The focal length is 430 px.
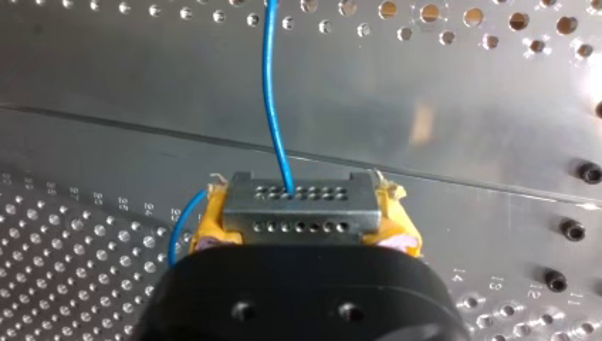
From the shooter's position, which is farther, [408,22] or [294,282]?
[408,22]

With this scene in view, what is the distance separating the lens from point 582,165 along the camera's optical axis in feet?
0.683

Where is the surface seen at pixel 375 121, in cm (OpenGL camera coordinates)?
(3.9, 3.3, -23.0)

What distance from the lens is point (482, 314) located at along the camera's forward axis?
0.244 metres

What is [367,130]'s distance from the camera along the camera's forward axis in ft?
0.762

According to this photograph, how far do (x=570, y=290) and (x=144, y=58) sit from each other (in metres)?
0.272

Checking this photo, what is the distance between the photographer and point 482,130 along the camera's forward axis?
0.712 feet

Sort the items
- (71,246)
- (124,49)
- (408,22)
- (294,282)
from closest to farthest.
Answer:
1. (294,282)
2. (408,22)
3. (124,49)
4. (71,246)

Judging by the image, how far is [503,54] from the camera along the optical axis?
0.668 ft

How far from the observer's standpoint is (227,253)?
87mm

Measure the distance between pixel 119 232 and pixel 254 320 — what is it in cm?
26.0

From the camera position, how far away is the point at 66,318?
1.126 feet

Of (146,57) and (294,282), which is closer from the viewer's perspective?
(294,282)

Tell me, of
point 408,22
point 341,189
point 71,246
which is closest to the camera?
point 341,189

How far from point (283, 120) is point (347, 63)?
0.156 ft

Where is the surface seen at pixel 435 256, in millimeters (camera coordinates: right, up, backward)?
(75, -42, -243)

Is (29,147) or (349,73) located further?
(29,147)

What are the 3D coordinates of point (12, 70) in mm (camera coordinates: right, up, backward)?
(-196, 76, -289)

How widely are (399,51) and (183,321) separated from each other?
0.183 meters

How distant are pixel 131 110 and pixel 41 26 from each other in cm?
7.9

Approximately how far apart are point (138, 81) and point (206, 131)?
0.053m

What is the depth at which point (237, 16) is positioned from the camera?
23.4 cm

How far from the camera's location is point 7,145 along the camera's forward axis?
309 millimetres
